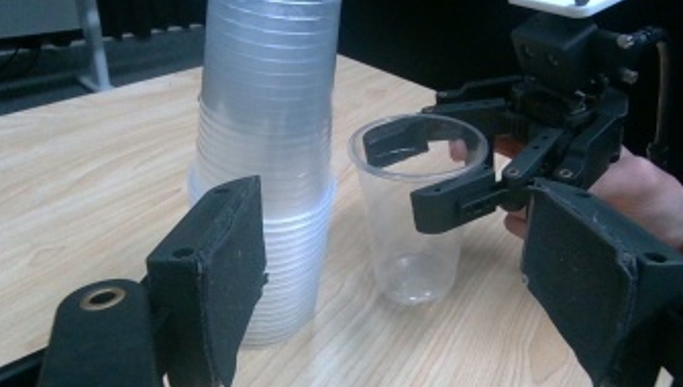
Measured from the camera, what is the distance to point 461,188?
0.646 ft

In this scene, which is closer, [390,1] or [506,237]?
[506,237]

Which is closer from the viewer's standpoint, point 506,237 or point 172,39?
point 506,237

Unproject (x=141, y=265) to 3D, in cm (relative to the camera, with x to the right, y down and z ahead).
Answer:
(-12.6, 4.6, 28.0)

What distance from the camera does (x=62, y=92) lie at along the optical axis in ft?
5.52

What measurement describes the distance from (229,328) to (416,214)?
134 millimetres

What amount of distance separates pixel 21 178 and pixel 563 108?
0.37 metres

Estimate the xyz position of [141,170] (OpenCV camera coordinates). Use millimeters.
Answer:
(-163, -19, 365)

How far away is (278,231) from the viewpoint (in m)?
0.20

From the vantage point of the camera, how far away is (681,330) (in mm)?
65

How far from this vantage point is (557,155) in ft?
0.70

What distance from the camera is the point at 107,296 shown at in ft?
0.23

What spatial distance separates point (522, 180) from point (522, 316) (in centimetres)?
13.3

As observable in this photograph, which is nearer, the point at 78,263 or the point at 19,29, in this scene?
the point at 78,263

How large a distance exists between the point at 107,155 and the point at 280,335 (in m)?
0.24

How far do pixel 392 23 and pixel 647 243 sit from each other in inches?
42.58

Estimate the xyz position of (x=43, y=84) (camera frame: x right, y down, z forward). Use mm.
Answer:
(-1141, -419, 1713)

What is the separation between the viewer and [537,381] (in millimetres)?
251

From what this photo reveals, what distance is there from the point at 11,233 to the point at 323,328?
21.1 cm

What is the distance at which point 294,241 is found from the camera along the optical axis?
0.680 ft

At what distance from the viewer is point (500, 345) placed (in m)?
0.27

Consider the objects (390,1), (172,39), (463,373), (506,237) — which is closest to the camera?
(463,373)

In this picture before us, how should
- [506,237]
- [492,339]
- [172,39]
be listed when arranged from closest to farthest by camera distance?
[492,339] < [506,237] < [172,39]
